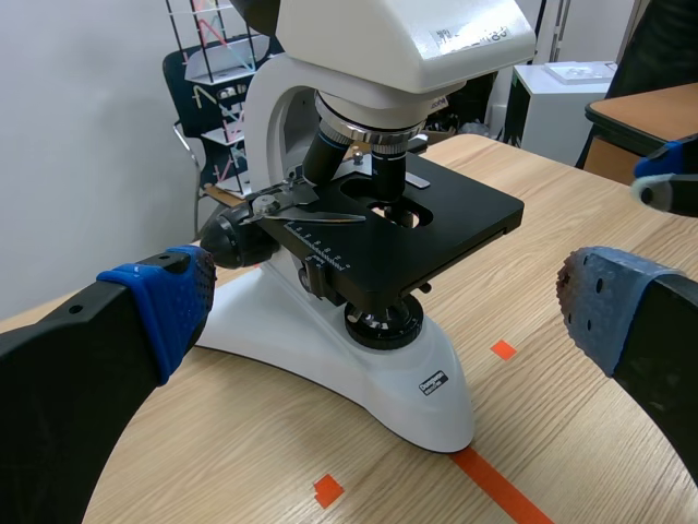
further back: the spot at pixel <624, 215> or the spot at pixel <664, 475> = spot at pixel <624, 215>
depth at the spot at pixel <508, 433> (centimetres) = 35.3
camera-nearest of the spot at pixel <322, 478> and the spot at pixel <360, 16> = spot at pixel <360, 16>
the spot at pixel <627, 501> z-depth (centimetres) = 30.8
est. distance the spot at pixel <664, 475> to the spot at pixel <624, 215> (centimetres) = 40.2
